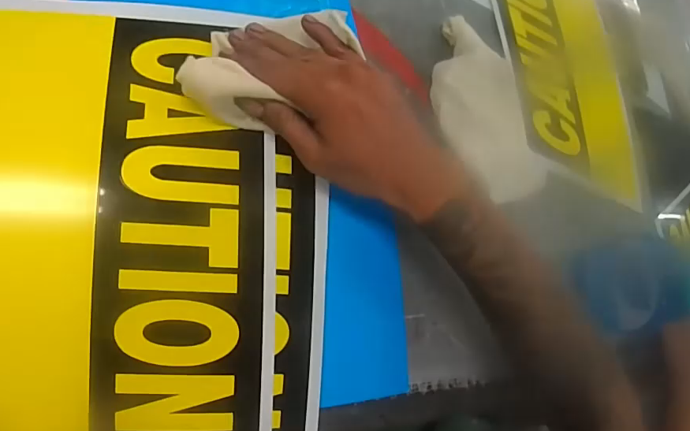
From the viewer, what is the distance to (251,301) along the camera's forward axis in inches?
12.77

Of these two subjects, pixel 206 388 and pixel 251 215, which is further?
pixel 251 215

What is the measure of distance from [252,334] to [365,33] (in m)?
0.28

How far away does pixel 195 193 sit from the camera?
0.32 metres

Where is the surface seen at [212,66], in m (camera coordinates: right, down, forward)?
(-0.087, -0.106, 0.321)

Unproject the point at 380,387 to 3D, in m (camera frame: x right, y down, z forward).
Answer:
(0.031, 0.129, 0.357)

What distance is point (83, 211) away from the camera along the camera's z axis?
28.5 cm

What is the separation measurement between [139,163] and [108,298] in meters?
0.10

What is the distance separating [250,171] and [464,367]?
23.7 cm

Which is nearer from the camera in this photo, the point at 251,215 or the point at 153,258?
the point at 153,258

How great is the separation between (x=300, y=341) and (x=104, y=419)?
146 millimetres

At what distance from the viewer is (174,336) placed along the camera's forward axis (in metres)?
0.30

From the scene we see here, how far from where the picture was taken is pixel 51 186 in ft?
0.91

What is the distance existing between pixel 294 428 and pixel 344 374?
5.4 centimetres

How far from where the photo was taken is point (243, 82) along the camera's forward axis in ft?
1.06

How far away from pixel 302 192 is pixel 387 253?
0.08 meters

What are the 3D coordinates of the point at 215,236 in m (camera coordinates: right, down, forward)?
(-0.088, 0.014, 0.323)

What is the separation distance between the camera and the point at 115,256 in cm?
29.0

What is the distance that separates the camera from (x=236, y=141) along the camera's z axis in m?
0.34

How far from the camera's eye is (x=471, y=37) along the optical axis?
435mm
